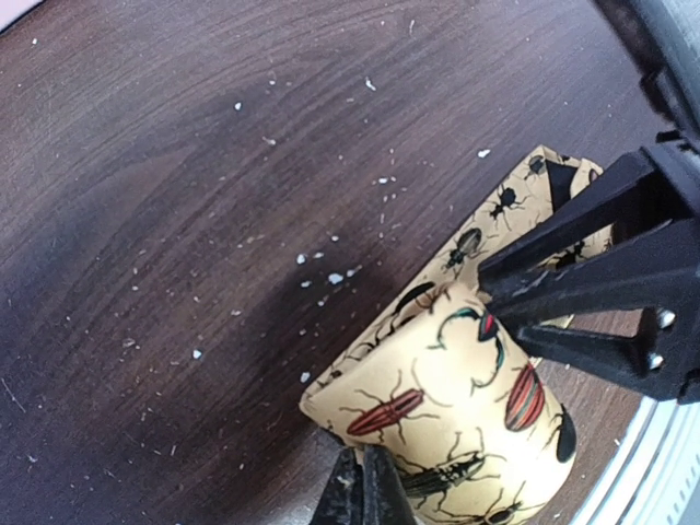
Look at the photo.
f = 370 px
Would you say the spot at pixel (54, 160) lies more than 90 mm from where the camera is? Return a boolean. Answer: true
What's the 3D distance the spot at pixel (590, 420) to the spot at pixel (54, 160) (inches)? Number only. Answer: 11.8
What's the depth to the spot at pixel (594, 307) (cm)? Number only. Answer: 9.0
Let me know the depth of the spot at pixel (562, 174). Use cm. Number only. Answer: 17.9
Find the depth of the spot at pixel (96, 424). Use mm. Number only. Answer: 109
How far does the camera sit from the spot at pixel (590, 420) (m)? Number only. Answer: 0.163
